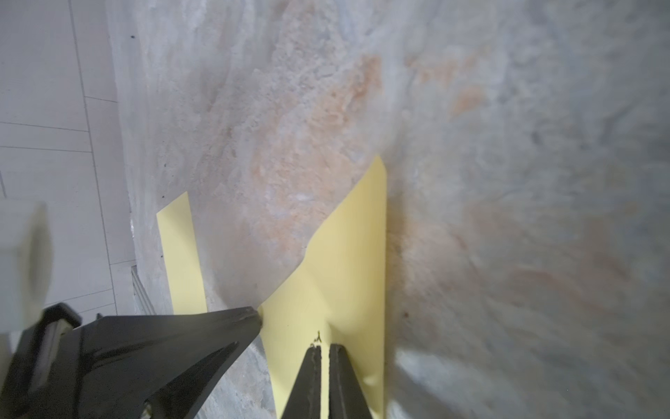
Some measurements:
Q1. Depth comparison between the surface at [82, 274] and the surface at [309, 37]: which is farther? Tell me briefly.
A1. The surface at [82, 274], I'd say.

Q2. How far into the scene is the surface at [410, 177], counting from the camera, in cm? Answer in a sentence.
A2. I'd say 7.6 centimeters.

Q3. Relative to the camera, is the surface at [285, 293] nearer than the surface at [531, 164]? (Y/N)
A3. N

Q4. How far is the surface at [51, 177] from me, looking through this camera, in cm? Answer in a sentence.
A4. It's roughly 47.2 centimeters from the lens.

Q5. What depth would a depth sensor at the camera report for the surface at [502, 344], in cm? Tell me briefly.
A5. Looks like 6.4 centimeters.

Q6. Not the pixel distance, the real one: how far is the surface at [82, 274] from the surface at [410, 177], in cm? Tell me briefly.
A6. Around 75.0 centimeters.

